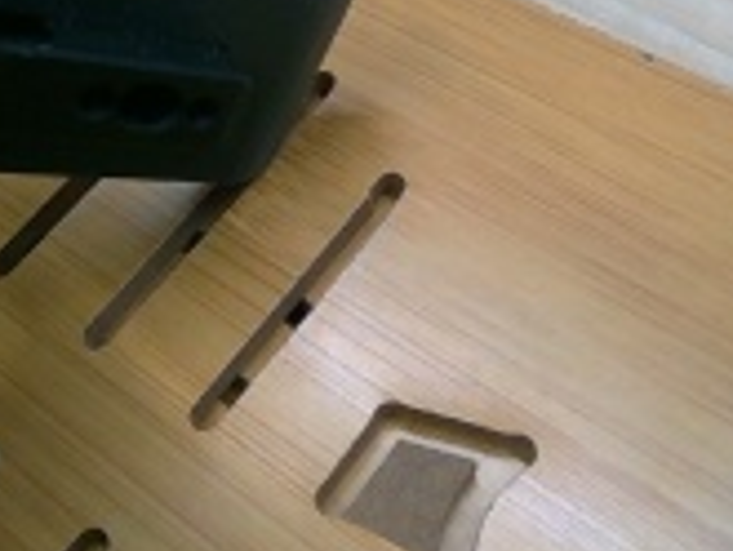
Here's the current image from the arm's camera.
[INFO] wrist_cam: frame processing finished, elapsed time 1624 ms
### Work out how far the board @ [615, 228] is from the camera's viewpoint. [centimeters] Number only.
9.0

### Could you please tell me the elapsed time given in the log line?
The elapsed time in the log line is 1624 ms.

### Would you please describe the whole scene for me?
A slightly blurry view shows a light brown wood-grain surface with several narrow, slanted slots and a larger, curved-edged cutout near the bottom. A dark, boxy object covers the upper left corner and hides parts of some slots. A pale surface is visible in the upper right corner.

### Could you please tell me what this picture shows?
It shows a light wood-grain surface with rounded slots and a larger cutout in it, with part of a dark object at the upper left.

